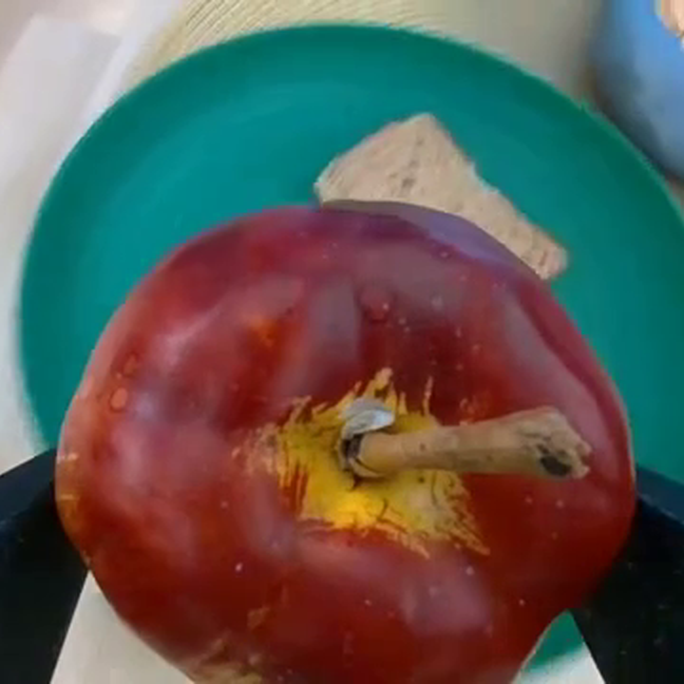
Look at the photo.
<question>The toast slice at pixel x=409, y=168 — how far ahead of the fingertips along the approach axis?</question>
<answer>The toast slice at pixel x=409, y=168 is 18.6 centimetres ahead.</answer>
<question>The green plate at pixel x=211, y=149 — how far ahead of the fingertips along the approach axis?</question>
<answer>The green plate at pixel x=211, y=149 is 18.5 centimetres ahead.</answer>
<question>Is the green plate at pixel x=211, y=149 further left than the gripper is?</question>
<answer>Yes.</answer>
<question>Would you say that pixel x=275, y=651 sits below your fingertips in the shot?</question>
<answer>Yes.</answer>
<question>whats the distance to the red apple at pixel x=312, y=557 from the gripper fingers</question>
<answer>Estimated at 3.5 centimetres.</answer>
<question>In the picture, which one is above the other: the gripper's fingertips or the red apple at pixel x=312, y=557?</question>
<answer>The gripper's fingertips appear above the red apple at pixel x=312, y=557 in the picture.</answer>
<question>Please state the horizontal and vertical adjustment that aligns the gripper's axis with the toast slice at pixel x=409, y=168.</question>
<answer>The gripper should go 5.8 centimetres right and 3.8 centimetres up.</answer>
